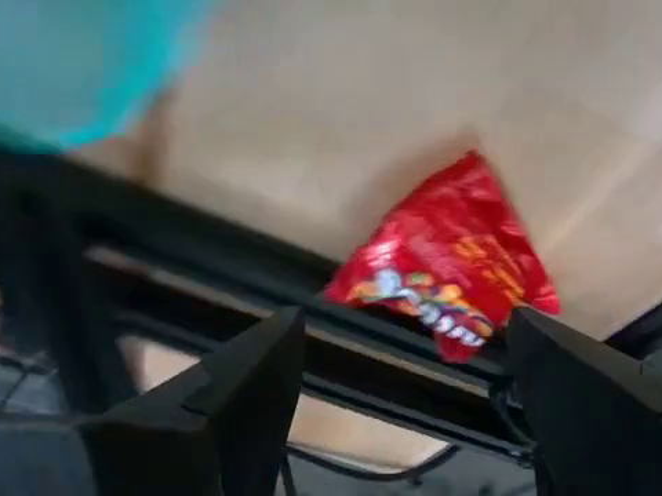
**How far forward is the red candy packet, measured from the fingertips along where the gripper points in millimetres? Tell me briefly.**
37 millimetres from the fingertips.

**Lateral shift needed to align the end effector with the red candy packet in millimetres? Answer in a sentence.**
My estimate is 14 millimetres to the right.

